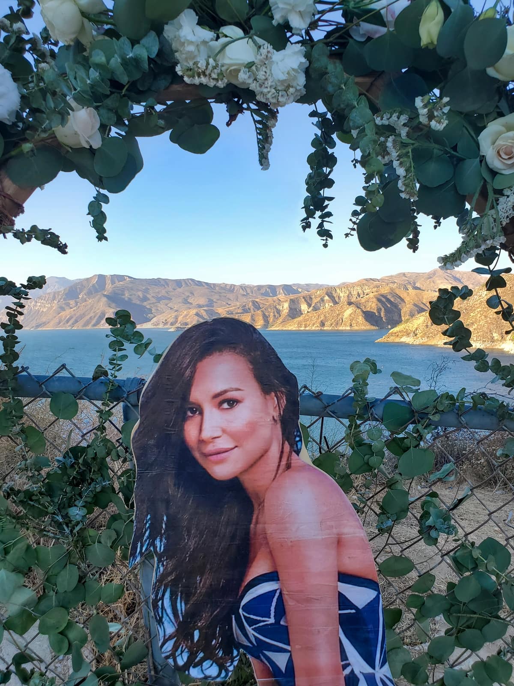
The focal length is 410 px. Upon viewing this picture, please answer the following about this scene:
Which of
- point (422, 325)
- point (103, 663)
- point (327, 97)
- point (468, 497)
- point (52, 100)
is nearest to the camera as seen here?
point (52, 100)

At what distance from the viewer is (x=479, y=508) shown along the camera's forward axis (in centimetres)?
270

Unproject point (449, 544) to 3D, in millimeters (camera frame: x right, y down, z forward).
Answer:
(1036, 1082, 2180)

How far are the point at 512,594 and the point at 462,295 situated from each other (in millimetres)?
579

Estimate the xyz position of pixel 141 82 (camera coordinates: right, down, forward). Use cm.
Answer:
(-16, -37, 58)

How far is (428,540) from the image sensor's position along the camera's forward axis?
0.83m

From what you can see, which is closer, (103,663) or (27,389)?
(27,389)

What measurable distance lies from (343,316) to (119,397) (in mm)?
3361

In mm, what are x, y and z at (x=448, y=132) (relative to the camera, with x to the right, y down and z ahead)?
(286, -314, 605)

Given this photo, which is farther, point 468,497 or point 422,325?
point 422,325

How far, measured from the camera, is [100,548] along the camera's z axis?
805 mm

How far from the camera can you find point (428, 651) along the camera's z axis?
0.83 meters

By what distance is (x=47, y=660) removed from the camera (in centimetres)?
135

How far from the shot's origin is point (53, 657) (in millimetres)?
909

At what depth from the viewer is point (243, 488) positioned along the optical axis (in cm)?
69

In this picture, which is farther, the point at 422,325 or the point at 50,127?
the point at 422,325

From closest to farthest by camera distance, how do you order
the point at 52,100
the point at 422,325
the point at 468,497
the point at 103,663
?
the point at 52,100 < the point at 468,497 < the point at 103,663 < the point at 422,325

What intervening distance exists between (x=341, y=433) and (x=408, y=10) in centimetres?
159

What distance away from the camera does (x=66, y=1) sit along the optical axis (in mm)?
510

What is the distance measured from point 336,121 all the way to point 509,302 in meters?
0.47

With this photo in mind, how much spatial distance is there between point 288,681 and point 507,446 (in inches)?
22.6

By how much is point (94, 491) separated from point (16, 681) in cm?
90

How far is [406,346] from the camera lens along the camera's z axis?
5.02 metres
